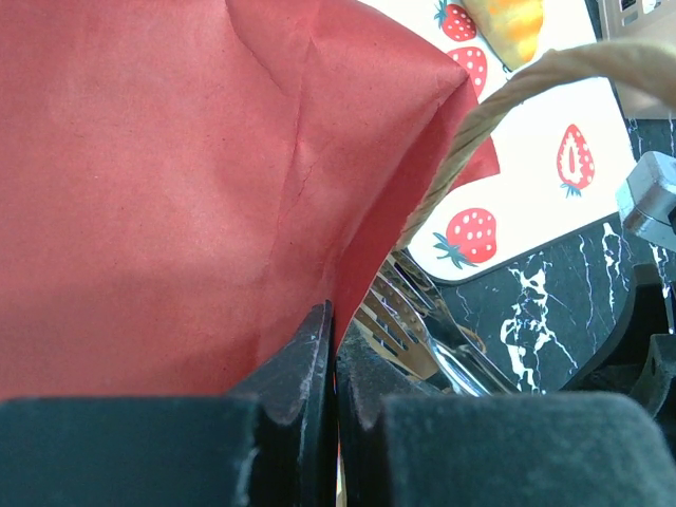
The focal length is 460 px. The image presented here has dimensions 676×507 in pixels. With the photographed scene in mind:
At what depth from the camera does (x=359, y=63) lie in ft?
0.62

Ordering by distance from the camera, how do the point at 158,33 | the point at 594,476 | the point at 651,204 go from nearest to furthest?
the point at 594,476, the point at 651,204, the point at 158,33

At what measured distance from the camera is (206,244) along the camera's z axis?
184 millimetres

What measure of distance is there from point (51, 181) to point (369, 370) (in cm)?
16.2

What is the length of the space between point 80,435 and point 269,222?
15.9 cm

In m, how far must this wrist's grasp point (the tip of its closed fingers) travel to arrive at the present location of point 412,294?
0.20

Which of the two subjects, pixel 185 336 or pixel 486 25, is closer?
pixel 185 336

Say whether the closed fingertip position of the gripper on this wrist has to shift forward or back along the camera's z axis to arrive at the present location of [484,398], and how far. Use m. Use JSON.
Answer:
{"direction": "back", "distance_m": 0.114}

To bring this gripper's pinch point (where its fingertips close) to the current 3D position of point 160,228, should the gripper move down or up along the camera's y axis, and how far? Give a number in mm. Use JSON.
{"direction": "up", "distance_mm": 30}

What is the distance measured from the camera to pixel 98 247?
182 millimetres

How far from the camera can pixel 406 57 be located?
0.19 meters

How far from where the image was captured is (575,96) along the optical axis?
0.42 meters

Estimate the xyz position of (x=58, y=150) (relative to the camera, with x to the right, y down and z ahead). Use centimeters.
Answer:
(-11.4, -4.2, 18.5)

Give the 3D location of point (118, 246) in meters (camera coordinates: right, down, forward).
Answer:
(-0.088, -0.003, 0.182)

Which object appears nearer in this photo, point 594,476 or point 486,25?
point 594,476

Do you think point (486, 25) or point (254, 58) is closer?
point (254, 58)

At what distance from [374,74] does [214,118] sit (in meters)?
0.07

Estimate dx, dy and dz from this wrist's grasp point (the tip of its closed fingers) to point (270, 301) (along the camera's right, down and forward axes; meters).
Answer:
(-0.025, -0.001, 0.035)

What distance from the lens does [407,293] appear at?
1.113 feet

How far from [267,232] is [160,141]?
6.0cm

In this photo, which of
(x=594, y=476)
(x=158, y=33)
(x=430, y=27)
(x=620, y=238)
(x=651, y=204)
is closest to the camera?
(x=594, y=476)

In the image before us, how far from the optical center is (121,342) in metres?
0.18

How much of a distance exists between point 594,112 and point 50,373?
1.533 feet

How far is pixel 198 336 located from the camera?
18.1 cm

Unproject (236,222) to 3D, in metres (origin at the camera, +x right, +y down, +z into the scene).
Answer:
(-0.042, -0.013, 0.188)

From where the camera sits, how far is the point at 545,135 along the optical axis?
0.41 meters

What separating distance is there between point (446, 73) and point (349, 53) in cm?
4.1
